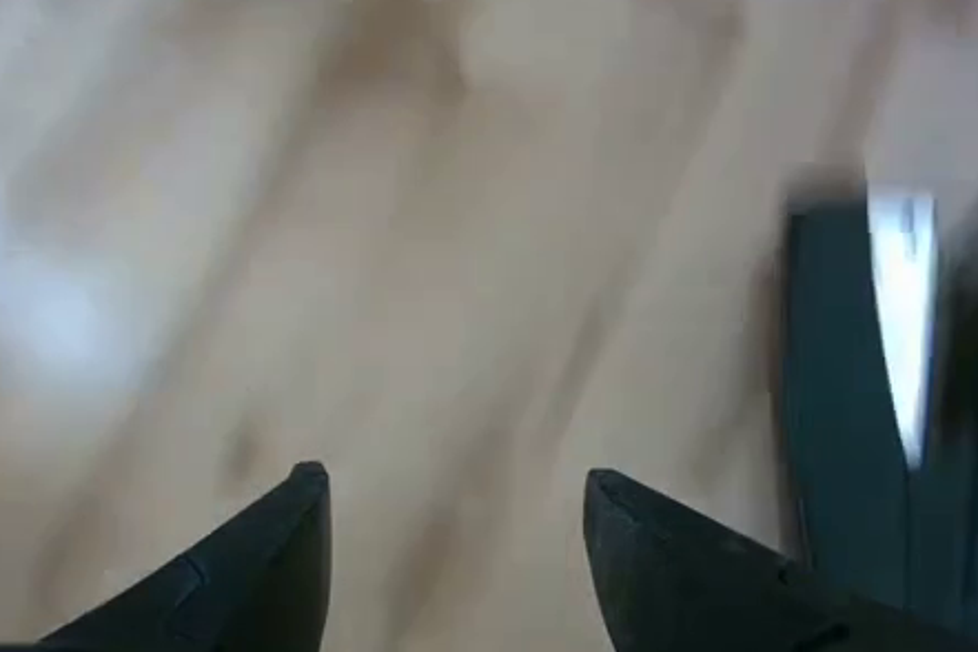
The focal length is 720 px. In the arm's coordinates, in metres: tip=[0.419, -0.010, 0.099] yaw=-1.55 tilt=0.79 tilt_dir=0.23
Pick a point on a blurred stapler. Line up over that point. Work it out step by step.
Blurred stapler: at (908, 409)
Where the gripper would land: (505, 581)
Offset right in the image ~ 0.092 m
Offset up in the image ~ 0.028 m
Image right, in the arm's axes = (cos(yaw), sin(yaw)) = (cos(-1.55), sin(-1.55)) = (0.021, -1.000)
Image up, in the arm's axes = (-sin(yaw), cos(yaw)) = (1.000, 0.021)
Move = offset right * image right + offset up * image up = 0.092 * (0.021, -1.000) + 0.028 * (1.000, 0.021) = (0.030, -0.091) m
Goal = tip + move = (0.419, -0.010) + (0.030, -0.091) = (0.449, -0.101) m
Length of the move = sqrt(0.030**2 + (-0.091)**2) = 0.096 m
Already lined up (within 0.02 m)? 0.096 >= 0.02, so no
